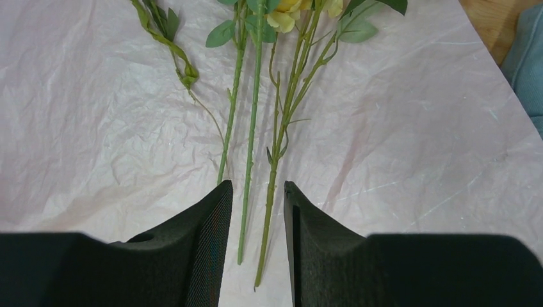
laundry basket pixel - not in frame
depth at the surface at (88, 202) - 0.32 m
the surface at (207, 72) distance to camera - 0.29 m
